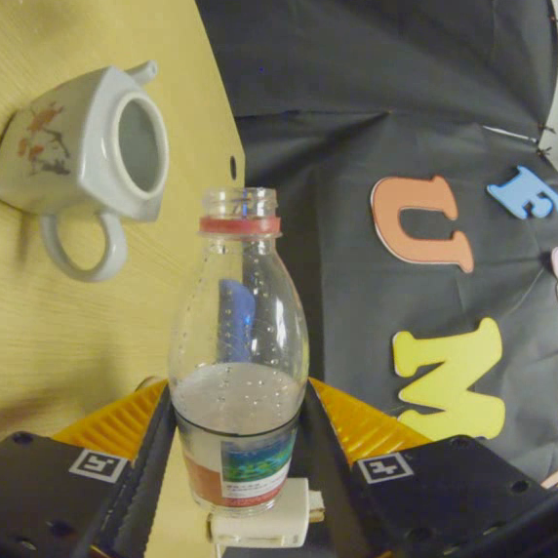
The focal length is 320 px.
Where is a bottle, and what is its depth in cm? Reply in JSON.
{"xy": [238, 357], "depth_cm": 10.7}
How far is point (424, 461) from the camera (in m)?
0.065
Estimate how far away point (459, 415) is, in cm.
48.0
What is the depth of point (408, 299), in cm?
63.5
